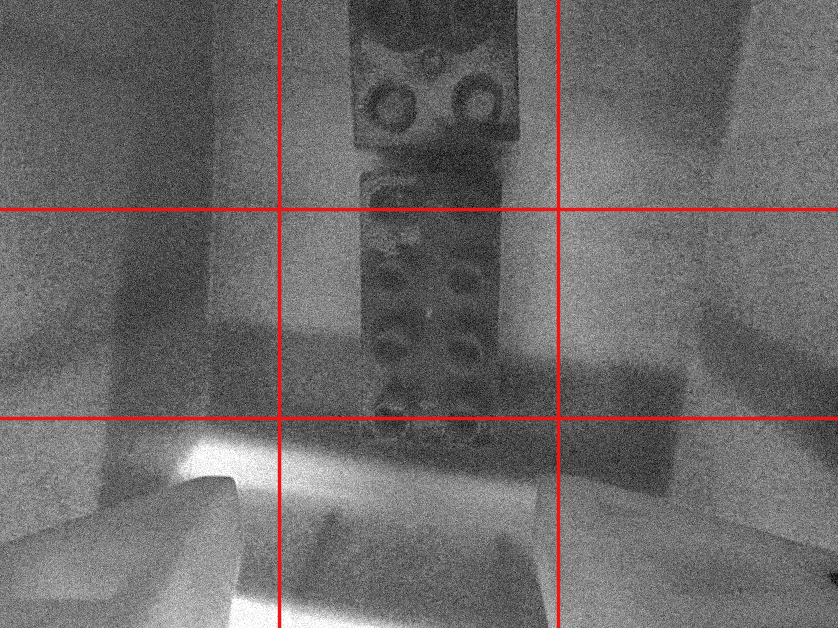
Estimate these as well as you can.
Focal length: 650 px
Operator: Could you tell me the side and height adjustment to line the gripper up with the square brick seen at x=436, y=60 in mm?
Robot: 9 right, 53 up
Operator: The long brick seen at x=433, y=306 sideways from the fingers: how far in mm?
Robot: 11 right
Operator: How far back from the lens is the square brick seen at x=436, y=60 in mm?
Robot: 119
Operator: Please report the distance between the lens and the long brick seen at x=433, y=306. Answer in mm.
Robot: 146
